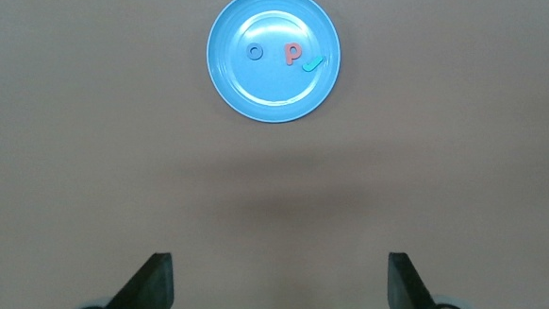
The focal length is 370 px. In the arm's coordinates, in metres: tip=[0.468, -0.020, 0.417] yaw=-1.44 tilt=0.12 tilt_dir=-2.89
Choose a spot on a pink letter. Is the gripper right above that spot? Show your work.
Pink letter: at (290, 56)
Where the gripper would land: (294, 109)
Gap right in the picture ≈ -0.006 m
Gap up in the picture ≈ 0.080 m
Picture right, in the arm's axes = (cos(yaw), sin(yaw)) = (cos(-1.44), sin(-1.44)) = (0.130, -0.991)
Picture up, in the arm's axes = (-sin(yaw), cos(yaw)) = (0.991, 0.130)
Move = gap right * picture right + gap up * picture up = -0.006 * (0.130, -0.991) + 0.080 * (0.991, 0.130) = (0.079, 0.016) m
New position = tip + move = (0.468, -0.020) + (0.079, 0.016) = (0.547, -0.004) m
Length of the move = sqrt(0.079^2 + 0.016^2) = 0.081 m
Lined up (within 0.02 m)? 0.081 >= 0.02, so no
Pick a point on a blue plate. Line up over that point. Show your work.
Blue plate: at (274, 42)
Where the gripper would land: (294, 109)
Gap right in the picture ≈ -0.029 m
Gap up in the picture ≈ 0.101 m
Picture right, in the arm's axes = (cos(yaw), sin(yaw)) = (cos(-1.44), sin(-1.44)) = (0.130, -0.991)
Picture up, in the arm's axes = (-sin(yaw), cos(yaw)) = (0.991, 0.130)
Move = gap right * picture right + gap up * picture up = -0.029 * (0.130, -0.991) + 0.101 * (0.991, 0.130) = (0.096, 0.042) m
New position = tip + move = (0.468, -0.020) + (0.096, 0.042) = (0.564, 0.022) m
Length of the move = sqrt(0.096^2 + 0.042^2) = 0.105 m
Lined up before moving (within 0.02 m)? 0.105 >= 0.02, so no
